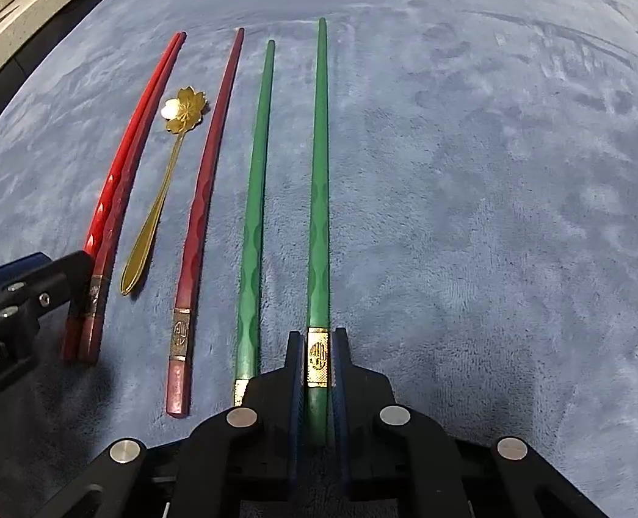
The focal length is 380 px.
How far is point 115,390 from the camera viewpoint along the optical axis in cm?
13.0

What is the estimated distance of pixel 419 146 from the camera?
0.513 feet

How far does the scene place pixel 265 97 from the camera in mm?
186

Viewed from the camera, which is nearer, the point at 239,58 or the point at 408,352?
the point at 408,352

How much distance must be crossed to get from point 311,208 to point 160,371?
0.087 meters

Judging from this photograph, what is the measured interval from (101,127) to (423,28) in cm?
21.7

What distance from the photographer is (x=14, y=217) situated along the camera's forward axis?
0.191m

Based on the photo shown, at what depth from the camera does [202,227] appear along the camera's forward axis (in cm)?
15.3

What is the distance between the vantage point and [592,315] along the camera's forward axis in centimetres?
11.0

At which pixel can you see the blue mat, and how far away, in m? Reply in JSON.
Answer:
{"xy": [530, 207], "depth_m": 0.134}

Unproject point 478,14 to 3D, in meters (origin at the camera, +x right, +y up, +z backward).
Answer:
(0.109, 0.166, -0.201)

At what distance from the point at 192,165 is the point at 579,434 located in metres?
0.199

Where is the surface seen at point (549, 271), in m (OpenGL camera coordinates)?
(0.085, -0.005, -0.121)

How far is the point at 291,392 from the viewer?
8.6 cm

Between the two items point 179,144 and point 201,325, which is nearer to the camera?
point 201,325

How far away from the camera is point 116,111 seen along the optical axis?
8.38 inches

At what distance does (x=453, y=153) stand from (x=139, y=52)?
257 millimetres

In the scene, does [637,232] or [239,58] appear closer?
[637,232]
